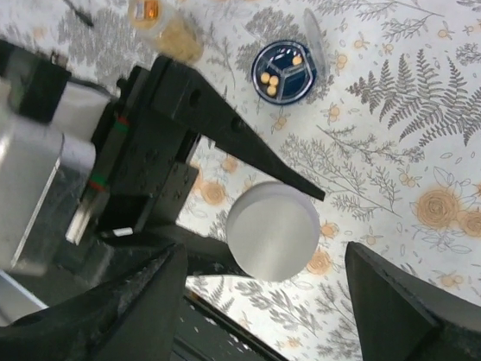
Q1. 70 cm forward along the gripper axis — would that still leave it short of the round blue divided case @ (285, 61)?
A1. No.

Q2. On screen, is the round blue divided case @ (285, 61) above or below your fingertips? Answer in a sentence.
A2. The round blue divided case @ (285, 61) appears above the fingertips in the 2D image.

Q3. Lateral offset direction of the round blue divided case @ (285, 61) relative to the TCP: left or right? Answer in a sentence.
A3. With the gripper as reference, the round blue divided case @ (285, 61) sits to the right.

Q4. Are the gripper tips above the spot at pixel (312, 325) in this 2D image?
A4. Yes.

